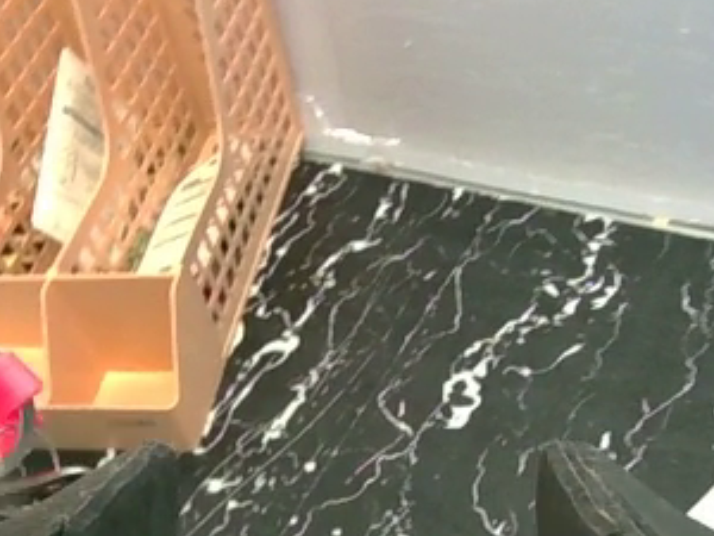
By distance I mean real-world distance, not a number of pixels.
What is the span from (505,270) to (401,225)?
0.299 ft

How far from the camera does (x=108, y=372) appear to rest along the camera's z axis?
2.021 ft

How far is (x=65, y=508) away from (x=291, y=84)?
2.165ft

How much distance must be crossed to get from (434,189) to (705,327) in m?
0.230

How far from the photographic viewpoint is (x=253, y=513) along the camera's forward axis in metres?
0.520

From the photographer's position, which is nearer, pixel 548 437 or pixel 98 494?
pixel 98 494

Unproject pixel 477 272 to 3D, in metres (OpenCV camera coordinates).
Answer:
(0.081, 0.004, 0.628)

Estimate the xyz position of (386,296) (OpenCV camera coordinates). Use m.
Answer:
(0.020, 0.020, 0.628)

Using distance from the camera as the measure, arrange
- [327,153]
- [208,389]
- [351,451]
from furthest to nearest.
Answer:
[327,153] > [208,389] > [351,451]

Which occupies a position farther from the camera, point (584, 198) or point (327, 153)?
point (327, 153)

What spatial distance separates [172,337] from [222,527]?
0.111m

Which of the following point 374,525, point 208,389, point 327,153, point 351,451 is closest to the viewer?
point 374,525

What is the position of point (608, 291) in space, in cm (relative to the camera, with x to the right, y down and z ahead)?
(16.1, 1.5, 59.2)

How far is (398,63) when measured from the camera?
69.2 cm

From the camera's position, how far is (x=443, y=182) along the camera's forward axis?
27.76 inches

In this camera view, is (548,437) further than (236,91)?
No

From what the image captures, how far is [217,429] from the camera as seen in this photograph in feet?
1.870

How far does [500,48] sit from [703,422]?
0.284 m

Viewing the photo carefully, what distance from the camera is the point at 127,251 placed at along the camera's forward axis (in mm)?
659

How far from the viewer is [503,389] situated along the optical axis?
551 mm

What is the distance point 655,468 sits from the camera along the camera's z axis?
0.491m

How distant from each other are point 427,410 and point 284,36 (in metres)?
0.325

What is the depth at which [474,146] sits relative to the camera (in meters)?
0.702
